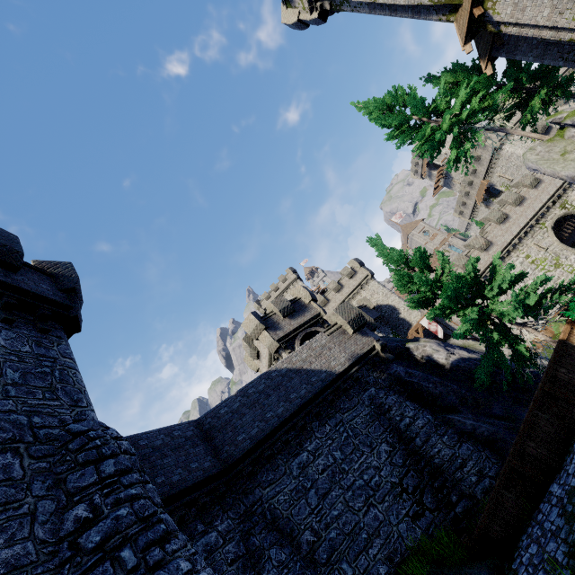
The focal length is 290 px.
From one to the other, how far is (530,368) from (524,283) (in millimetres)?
20519

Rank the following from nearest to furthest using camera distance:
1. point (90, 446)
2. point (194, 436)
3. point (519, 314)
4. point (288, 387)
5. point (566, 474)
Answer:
point (90, 446), point (566, 474), point (519, 314), point (194, 436), point (288, 387)

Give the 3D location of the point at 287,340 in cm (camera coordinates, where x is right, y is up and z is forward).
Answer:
(-3, -400, 2191)

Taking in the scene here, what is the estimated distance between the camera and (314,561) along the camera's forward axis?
10.5 meters

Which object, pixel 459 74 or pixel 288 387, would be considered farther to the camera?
pixel 459 74

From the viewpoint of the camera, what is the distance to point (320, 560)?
10.6 metres

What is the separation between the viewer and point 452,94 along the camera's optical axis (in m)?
19.0

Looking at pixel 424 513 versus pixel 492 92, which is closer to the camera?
pixel 424 513

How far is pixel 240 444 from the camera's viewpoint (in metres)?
12.7

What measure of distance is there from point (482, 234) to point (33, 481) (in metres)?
41.9

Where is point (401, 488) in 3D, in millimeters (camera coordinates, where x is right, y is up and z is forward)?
(4877, -8616, 12336)

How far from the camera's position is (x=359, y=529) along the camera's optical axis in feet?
36.9

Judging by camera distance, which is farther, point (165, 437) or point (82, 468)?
point (165, 437)

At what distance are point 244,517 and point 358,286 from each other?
115 feet

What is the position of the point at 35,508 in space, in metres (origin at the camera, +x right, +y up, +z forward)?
(-4.57, -4.01, 5.21)

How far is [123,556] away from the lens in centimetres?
513

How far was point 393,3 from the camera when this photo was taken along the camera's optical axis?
625 inches

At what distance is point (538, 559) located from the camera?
750 centimetres

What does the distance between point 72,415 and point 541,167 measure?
72.0ft

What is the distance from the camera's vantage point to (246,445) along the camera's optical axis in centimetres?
1266

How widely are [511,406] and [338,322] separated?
30.1ft

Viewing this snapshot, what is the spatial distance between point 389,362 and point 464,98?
16750mm

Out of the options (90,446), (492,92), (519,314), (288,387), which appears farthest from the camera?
(492,92)
